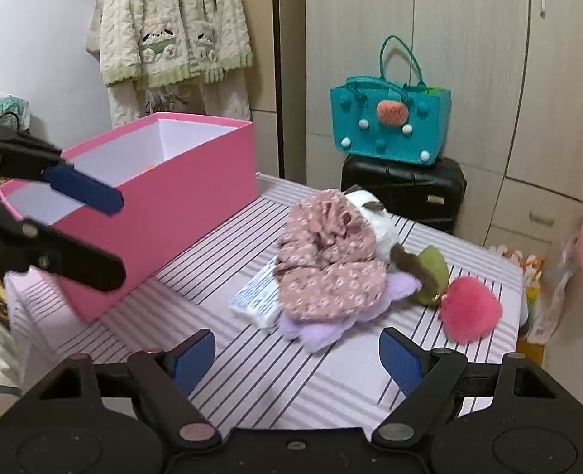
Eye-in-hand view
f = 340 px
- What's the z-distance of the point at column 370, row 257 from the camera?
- 24.7 cm
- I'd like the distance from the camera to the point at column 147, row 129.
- 47.3 cm
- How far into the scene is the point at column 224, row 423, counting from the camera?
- 20.0 cm
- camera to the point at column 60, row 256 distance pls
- 11.2 cm
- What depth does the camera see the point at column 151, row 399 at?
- 7.0 cm
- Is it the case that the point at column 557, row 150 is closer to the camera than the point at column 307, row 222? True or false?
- false
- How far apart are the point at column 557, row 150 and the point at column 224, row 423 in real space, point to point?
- 108.1 cm
